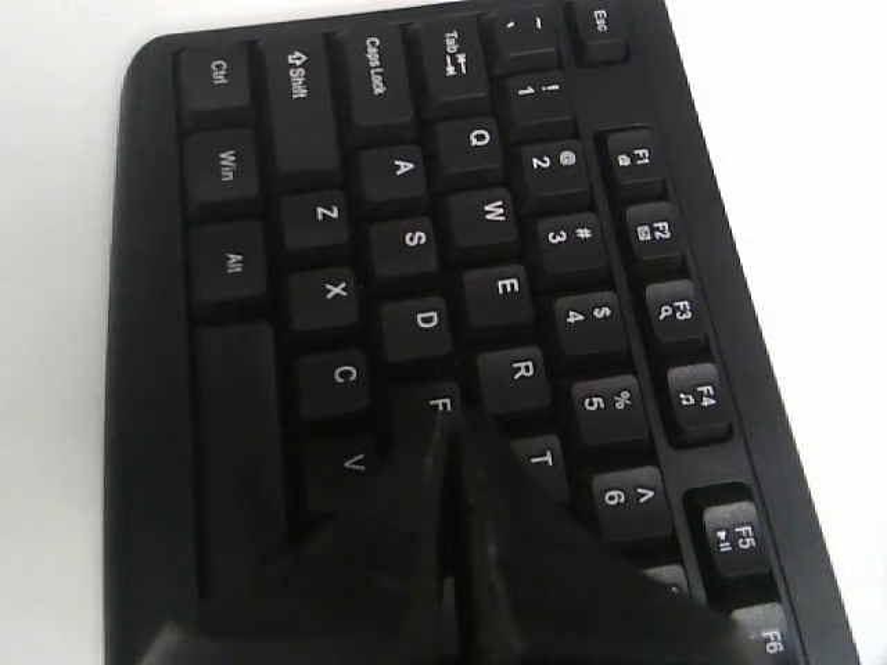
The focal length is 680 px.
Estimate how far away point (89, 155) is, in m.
0.175
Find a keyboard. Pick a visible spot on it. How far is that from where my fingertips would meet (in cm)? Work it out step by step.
Where the fingertips would meet: pixel (451, 496), depth ≈ 12.0 cm
Keyboard: pixel (441, 207), depth ≈ 15.9 cm
Ahead = object depth - fingertip depth = 15.9 - 12.0 = 3.9 cm
Right of the fingertips ≈ -0.2 cm
Down from the fingertips ≈ -5.7 cm
Distance = √(ahead² + right² + down²) = √(3.9² + (-0.2)² + (-5.7)²) = 6.9 cm
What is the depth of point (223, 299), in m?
0.150
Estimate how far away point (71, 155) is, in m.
0.175
